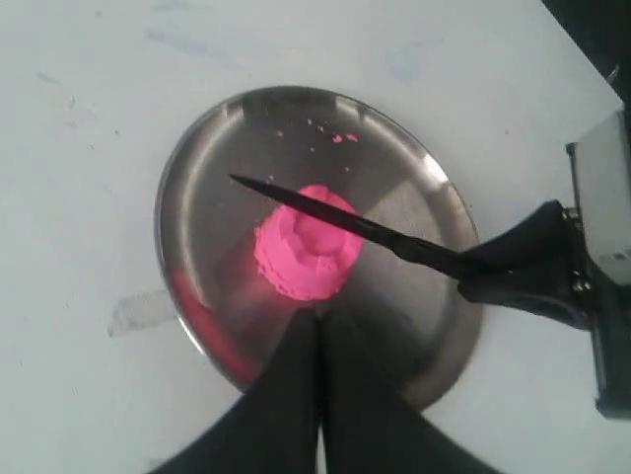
(1) Please report the distance between the lens and pixel (84, 412). Reply in plain English.
Solution: Around 263mm.
(2) Point to the dough.
Solution: (297, 259)
(3) distance from camera to pixel (80, 136)? Reply in plain English.
Solution: Somewhere near 334mm.
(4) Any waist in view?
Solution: no
